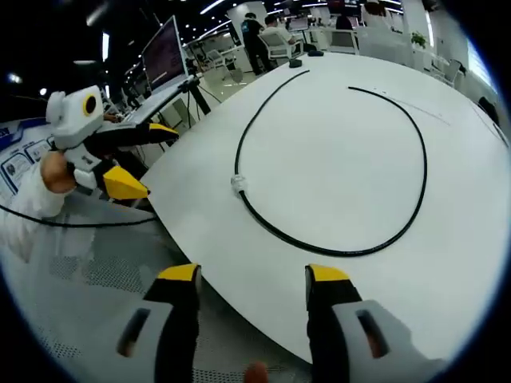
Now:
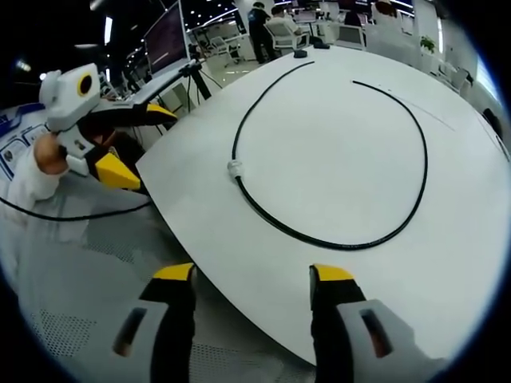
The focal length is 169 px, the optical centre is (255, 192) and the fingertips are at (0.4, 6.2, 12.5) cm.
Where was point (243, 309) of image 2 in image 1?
[248, 317]
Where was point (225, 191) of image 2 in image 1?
[229, 206]
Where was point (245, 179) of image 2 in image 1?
[249, 193]
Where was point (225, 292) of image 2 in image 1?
[232, 302]
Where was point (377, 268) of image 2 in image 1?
[380, 273]
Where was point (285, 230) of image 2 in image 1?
[288, 240]
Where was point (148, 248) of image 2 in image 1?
[154, 264]
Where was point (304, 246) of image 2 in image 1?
[306, 254]
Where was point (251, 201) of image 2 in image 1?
[255, 214]
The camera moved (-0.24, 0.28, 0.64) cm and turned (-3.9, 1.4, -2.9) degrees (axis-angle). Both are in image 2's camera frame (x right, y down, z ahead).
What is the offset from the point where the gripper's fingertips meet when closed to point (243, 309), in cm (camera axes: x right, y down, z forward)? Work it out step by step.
Match in image 1: (248, 317)
Lens distortion: too large to triangulate
Depth ~ 15.9 cm
Right of the camera ~ -1.4 cm
Down from the camera ~ 13.4 cm
From the fingertips = (right, down, depth) - fingertips = (-1.4, 13.4, 15.9) - (0.4, 6.2, 12.5) = (-1.8, 7.2, 3.4) cm
Would the fingertips close on that exact spot? no
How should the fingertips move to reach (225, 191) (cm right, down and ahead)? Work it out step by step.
Match in image 1: (229, 206)
Lens distortion: small
Corrected for the turn = (229, 206) rotated by (3.9, -1.4, 2.9) degrees = (224, 193)
Disparity in y = 193 - 191 = 2 px, too small to triangulate
Depth ~ 25.6 cm
Right of the camera = (x - centre x) * depth / focal length = (225 - 255) * 25.6 / 169 = -4.5 cm
Down from the camera = (y - centre y) * depth / focal length = (191 - 192) * 25.6 / 169 = -0.2 cm
From the fingertips = (right, down, depth) - fingertips = (-4.5, -0.2, 25.6) - (0.4, 6.2, 12.5) = (-4.9, -6.4, 13.1) cm
Would the fingertips close on that exact spot? no
